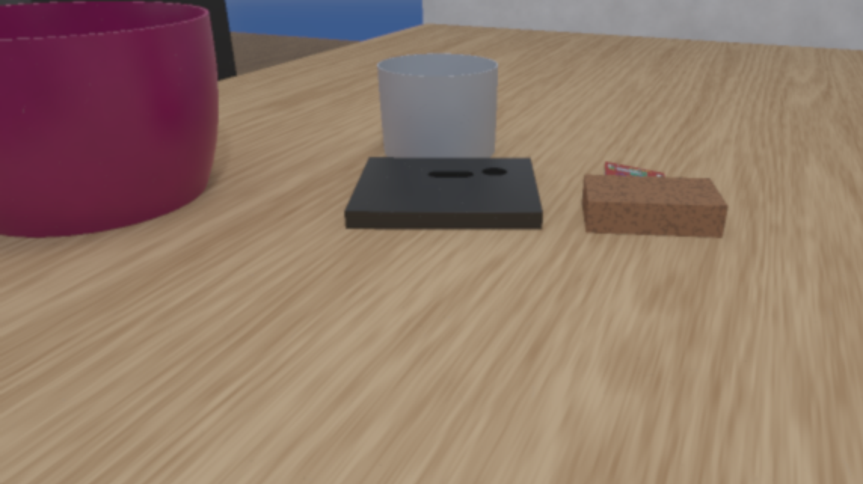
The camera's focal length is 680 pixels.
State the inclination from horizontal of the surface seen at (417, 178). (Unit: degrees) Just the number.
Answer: 0
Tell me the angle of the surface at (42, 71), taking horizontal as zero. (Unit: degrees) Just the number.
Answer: 89
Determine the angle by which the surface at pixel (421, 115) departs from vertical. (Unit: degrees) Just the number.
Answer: 1
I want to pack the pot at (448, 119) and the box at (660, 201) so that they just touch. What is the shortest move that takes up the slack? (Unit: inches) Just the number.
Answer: 6.2
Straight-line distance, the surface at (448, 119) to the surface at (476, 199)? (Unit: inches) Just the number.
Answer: 5.8
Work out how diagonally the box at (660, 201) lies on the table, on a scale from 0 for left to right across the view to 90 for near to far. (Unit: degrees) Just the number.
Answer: 8
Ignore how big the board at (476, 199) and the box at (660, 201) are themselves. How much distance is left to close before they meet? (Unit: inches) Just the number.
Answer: 1.5
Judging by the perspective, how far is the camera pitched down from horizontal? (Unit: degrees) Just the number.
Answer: 25
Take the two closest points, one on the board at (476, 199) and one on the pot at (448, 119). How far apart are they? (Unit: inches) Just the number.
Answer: 0.7
